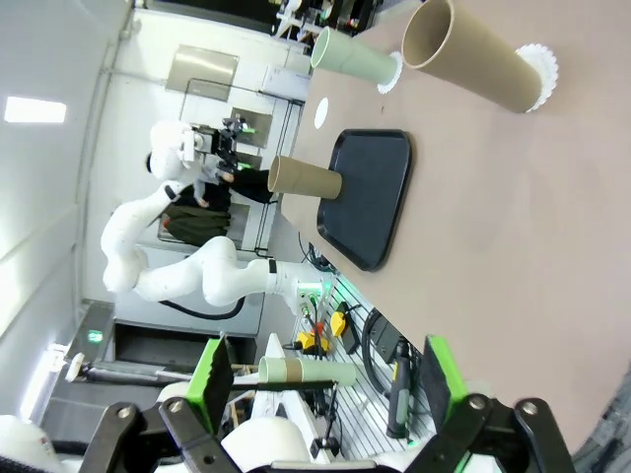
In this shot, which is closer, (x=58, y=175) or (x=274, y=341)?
(x=274, y=341)

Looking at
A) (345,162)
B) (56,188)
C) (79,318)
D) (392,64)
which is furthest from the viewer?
(79,318)

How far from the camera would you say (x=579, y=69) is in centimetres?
28.0

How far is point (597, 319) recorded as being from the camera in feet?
0.834

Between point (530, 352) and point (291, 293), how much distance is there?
0.875 metres

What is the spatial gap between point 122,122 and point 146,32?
1.204 meters

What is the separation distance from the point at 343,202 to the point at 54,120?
127.37 inches

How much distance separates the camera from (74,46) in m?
2.497

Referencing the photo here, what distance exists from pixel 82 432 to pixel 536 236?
11.593 ft

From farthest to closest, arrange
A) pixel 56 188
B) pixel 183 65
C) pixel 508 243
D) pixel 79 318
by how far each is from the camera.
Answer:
pixel 79 318 → pixel 183 65 → pixel 56 188 → pixel 508 243

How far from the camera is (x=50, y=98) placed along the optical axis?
239.1 centimetres

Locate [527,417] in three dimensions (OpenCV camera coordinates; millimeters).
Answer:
(61, 49, 83)

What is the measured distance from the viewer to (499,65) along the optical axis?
29.7cm

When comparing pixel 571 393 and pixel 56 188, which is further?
pixel 56 188

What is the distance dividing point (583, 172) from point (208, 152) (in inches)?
33.29

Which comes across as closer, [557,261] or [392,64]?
[557,261]

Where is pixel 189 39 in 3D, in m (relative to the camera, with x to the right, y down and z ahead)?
(-1.571, -2.576, 3.716)

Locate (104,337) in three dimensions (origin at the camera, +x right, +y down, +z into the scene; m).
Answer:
(-2.836, 1.192, 4.090)

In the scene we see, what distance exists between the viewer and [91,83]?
3197 millimetres

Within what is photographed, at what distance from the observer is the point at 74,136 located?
315.4 cm

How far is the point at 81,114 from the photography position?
318.3cm

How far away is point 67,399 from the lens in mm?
2660

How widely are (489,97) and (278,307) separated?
380.2 centimetres
